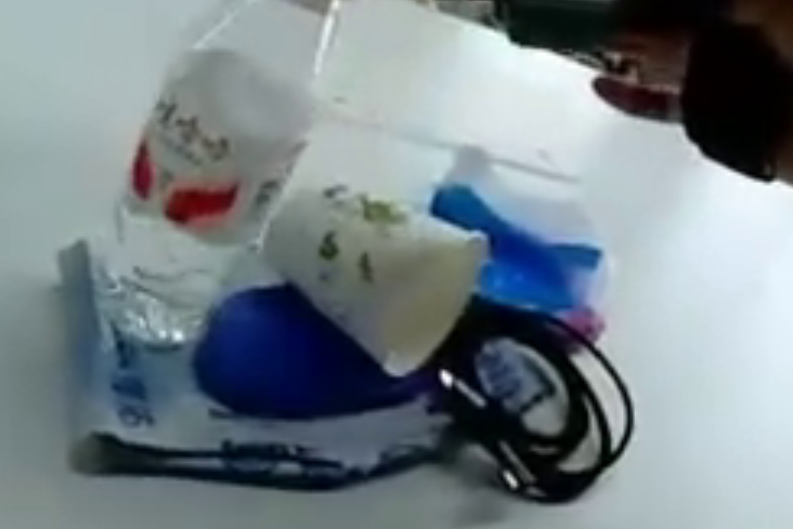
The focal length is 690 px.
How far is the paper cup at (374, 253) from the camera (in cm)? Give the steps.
Actual span: about 6.1 cm
Edges: (335, 326), (404, 201)
Span in pixels = sqrt((404 - 335)^2 + (326 - 201)^2) = 143 px
Depth = focal length * actual span / span in pixels = 690 * 6.1 / 143 = 29.4 cm
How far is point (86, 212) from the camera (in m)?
0.332
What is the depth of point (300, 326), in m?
0.307
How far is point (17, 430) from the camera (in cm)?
21.8
